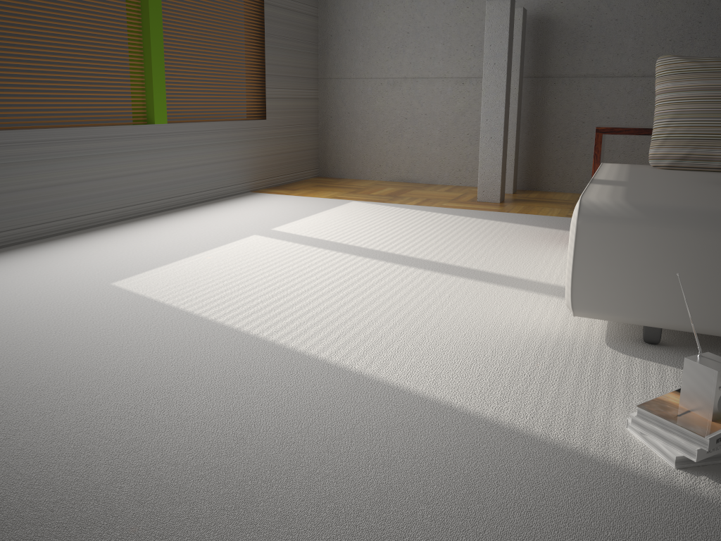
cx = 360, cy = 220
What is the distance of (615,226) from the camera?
7.01 ft

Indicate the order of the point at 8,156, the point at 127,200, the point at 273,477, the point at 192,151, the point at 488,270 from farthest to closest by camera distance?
the point at 192,151 → the point at 127,200 → the point at 8,156 → the point at 488,270 → the point at 273,477

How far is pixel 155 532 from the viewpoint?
124cm

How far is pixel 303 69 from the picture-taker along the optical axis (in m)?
6.55

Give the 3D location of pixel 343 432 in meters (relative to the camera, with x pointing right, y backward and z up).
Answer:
(-0.04, -1.63, -0.55)

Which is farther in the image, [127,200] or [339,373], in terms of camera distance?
[127,200]

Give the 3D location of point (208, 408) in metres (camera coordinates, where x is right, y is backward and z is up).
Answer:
(-0.43, -1.74, -0.52)

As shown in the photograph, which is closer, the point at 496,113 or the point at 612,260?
the point at 612,260

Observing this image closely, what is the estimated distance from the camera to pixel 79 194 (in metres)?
4.03

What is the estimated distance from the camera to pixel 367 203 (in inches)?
206

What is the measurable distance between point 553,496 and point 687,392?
48cm

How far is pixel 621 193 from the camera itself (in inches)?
91.9

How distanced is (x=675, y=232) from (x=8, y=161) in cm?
342

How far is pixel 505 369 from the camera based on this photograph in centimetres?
202

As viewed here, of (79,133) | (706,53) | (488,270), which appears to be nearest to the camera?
(488,270)

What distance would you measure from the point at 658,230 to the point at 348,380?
1.14 meters

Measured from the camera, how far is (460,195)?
5773mm

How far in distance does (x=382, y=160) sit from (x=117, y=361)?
493cm

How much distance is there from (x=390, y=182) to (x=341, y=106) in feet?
3.29

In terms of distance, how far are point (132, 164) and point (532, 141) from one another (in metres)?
3.70

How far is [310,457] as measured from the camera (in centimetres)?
151

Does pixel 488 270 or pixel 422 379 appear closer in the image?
pixel 422 379

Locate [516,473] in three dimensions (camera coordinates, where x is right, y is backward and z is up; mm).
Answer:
(363, -1450, -589)
